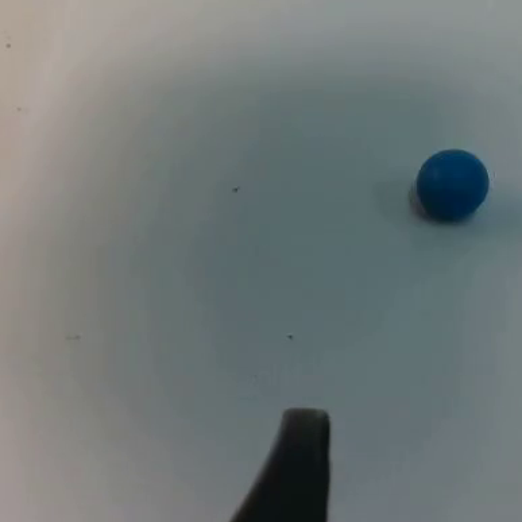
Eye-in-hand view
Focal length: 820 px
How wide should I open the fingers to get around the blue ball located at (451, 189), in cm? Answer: 4.5
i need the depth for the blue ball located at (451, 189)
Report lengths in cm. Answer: 49.0
